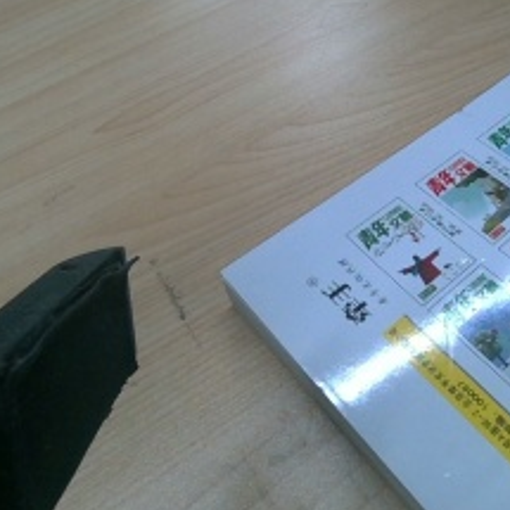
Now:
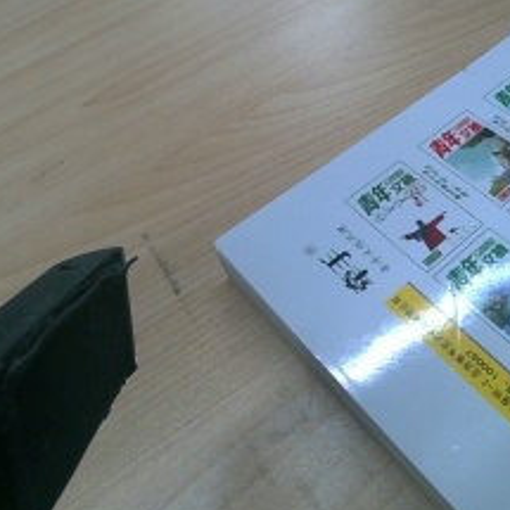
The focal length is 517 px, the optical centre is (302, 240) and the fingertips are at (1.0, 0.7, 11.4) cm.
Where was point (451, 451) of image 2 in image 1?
[443, 478]
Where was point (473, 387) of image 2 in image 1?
[464, 417]
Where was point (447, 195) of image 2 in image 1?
[442, 232]
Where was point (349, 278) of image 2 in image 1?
[349, 310]
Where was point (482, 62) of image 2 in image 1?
[477, 104]
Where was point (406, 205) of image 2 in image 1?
[404, 240]
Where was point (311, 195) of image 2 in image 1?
[314, 228]
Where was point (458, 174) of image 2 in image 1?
[453, 212]
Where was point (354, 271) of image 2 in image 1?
[354, 303]
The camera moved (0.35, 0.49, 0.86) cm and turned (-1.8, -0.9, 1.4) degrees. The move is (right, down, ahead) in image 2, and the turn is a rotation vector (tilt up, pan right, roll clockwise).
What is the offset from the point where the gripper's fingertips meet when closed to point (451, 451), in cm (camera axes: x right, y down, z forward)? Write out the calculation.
In image 1: (443, 478)
Lens distortion: small
Without the rotation = (443, 478) rotated by (1.8, 0.9, -1.4) degrees = (455, 456)
Parallax in y = 456 − 451 = 5 px, too small to triangulate
Depth by eye ≈ 12.1 cm
Right of the camera = (x − centre x) × depth ÷ focal length = (451 − 302) × 12.1 ÷ 517 = 3.5 cm
Down from the camera = (y − centre y) × depth ÷ focal length = (451 − 240) × 12.1 ÷ 517 = 4.9 cm
Offset = (right, down, depth) − fingertips = (3.5, 4.9, 12.1) − (1.0, 0.7, 11.4) = (2.5, 4.2, 0.7) cm
Would closing now pinch that exact spot? no
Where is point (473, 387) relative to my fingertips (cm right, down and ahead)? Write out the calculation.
In image 1: (464, 417)
Lens distortion: small
Without the rotation = (464, 417) rotated by (1.8, 0.9, -1.4) degrees = (475, 396)
Parallax in y = 396 − 387 = 9 px, too small to triangulate
Depth by eye ≈ 12.8 cm
Right of the camera = (x − centre x) × depth ÷ focal length = (473 − 302) × 12.8 ÷ 517 = 4.2 cm
Down from the camera = (y − centre y) × depth ÷ focal length = (387 − 240) × 12.8 ÷ 517 = 3.6 cm
Offset = (right, down, depth) − fingertips = (4.2, 3.6, 12.8) − (1.0, 0.7, 11.4) = (3.2, 2.9, 1.4) cm
Would closing now pinch that exact spot? no
